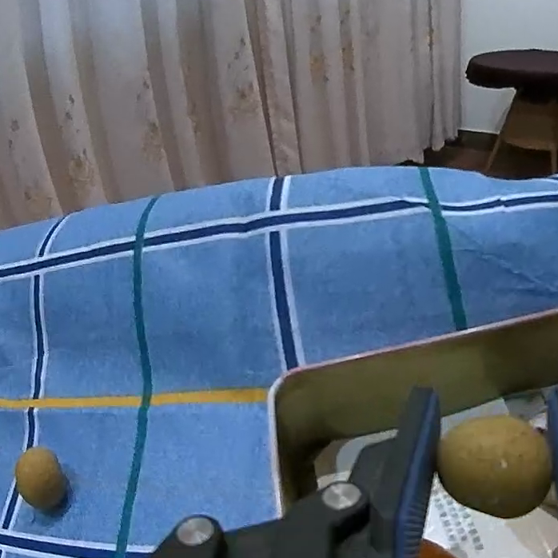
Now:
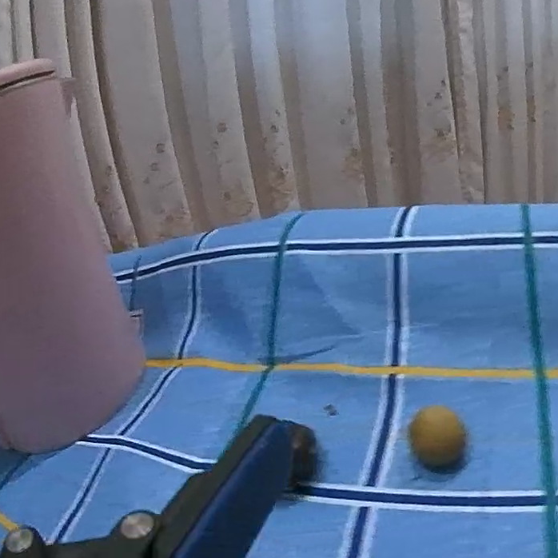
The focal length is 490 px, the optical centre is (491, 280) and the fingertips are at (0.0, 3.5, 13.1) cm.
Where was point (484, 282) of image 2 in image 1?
[101, 298]
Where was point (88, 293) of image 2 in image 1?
out of view
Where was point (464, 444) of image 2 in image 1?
[69, 485]
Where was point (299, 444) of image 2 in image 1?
out of view
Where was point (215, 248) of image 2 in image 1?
out of view
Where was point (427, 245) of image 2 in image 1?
[60, 261]
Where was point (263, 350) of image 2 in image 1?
out of view
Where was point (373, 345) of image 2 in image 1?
[24, 376]
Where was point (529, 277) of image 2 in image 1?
[136, 288]
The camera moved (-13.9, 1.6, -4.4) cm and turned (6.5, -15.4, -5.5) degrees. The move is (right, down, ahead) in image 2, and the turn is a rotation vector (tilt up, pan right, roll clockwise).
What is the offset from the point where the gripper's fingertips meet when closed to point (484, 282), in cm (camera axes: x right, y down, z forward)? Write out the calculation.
In image 1: (101, 298)
Lens distortion: too large to triangulate
Depth by eye ~ 27.7 cm
Right of the camera = (x - centre x) * depth / focal length = (484 - 491) * 27.7 / 490 = -0.4 cm
Down from the camera = (y - centre y) * depth / focal length = (282 - 280) * 27.7 / 490 = 0.1 cm
From the fingertips = (right, down, depth) - fingertips = (-0.4, 0.1, 27.7) - (0.0, 3.5, 13.1) = (-0.4, -3.4, 14.6) cm
Between the fingers? no
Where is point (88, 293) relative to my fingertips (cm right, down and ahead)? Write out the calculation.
In image 1: out of view, so can't triangulate
Depth by eye ~ 21.8 cm
Right of the camera ~ -24.0 cm
Down from the camera ~ 0.8 cm
From the fingertips = (right, down, depth) - fingertips = (-24.0, 0.8, 21.8) - (0.0, 3.5, 13.1) = (-24.0, -2.7, 8.7) cm
Between the fingers? no
